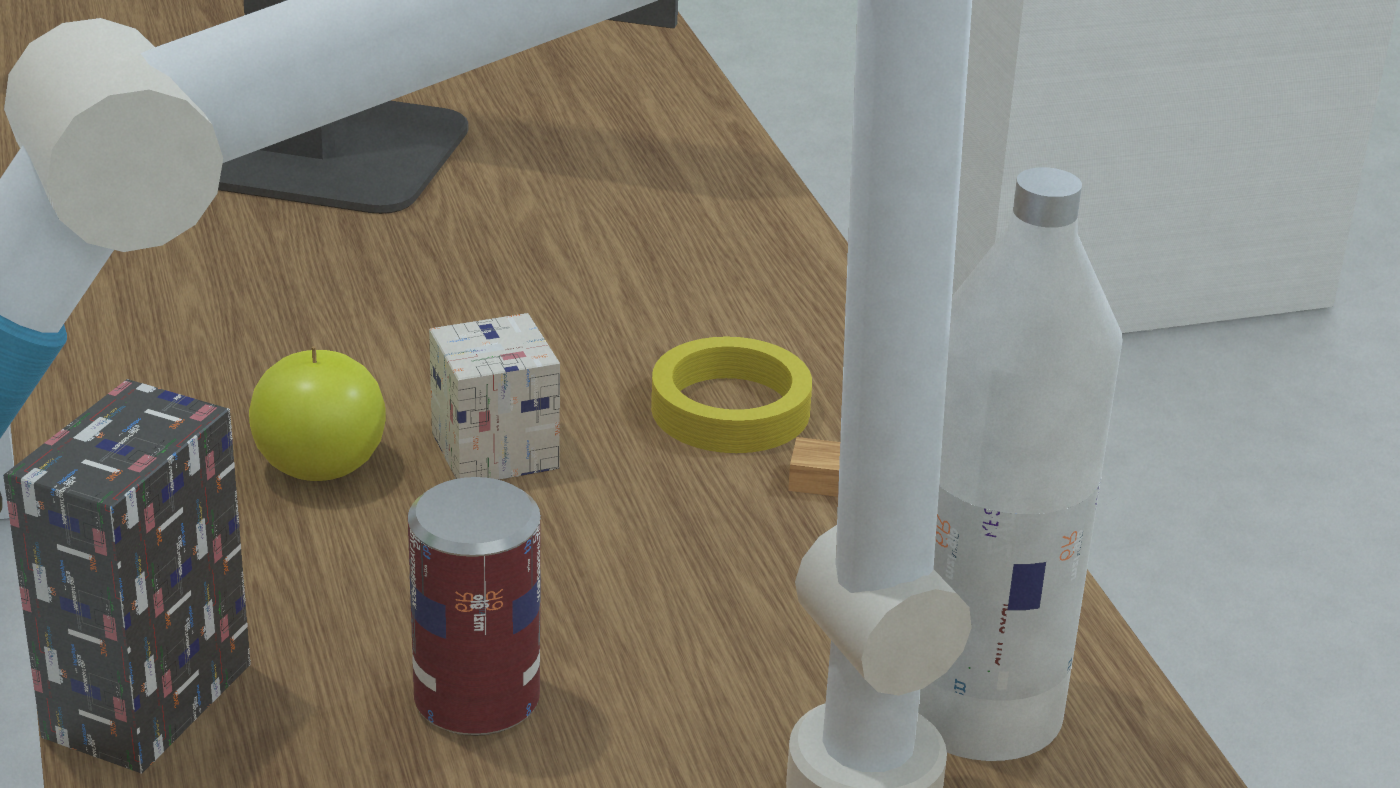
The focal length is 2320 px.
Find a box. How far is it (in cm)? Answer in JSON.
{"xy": [495, 398], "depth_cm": 136.8}
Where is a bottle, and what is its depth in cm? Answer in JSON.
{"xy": [1021, 472], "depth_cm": 110.4}
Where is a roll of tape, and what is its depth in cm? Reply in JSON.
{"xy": [731, 423], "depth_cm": 142.3}
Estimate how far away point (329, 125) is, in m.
1.737
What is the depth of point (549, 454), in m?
1.403
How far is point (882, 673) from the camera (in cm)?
108.5
